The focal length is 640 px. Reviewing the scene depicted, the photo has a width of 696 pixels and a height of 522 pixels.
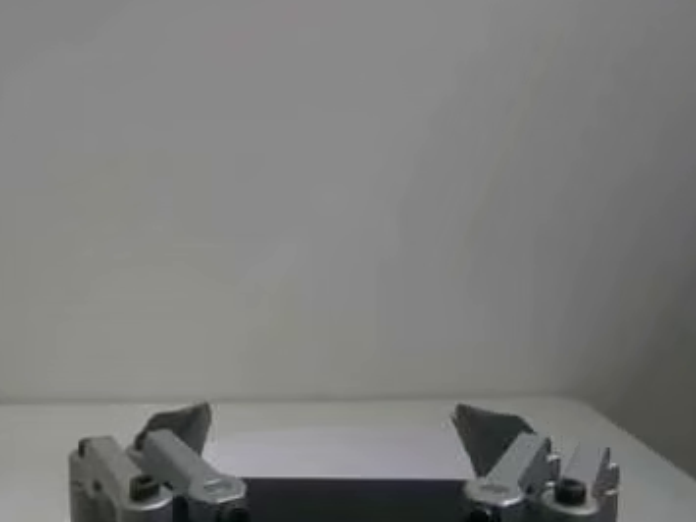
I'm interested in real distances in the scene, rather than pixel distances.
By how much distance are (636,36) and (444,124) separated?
212mm

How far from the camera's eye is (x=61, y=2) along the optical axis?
24.03 inches

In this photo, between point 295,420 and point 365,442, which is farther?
point 295,420

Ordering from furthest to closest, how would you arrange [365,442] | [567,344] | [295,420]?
[567,344]
[295,420]
[365,442]

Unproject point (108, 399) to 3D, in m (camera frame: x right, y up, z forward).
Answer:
(-0.253, -0.146, 0.660)

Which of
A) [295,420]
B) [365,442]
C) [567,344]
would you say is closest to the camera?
[365,442]

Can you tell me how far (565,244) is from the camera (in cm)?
68.6

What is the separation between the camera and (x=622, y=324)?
0.704m

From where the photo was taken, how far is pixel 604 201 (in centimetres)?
68.5

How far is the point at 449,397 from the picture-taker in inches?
27.33

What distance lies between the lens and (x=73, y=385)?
654 mm

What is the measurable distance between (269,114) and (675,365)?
51.0 cm

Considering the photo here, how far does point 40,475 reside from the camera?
481 millimetres

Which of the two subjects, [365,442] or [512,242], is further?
[512,242]

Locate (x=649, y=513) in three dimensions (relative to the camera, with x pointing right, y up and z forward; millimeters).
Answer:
(205, -172, 449)

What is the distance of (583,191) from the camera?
0.681 m

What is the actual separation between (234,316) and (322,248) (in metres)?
0.116

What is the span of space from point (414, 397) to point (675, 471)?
25.6cm

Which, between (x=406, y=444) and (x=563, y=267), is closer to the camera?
(x=406, y=444)

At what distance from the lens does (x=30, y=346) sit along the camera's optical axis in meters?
0.646

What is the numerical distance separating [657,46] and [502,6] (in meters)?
0.164

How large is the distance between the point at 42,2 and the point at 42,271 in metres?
0.266

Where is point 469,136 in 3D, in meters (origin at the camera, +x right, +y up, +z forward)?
(0.122, 0.126, 0.662)
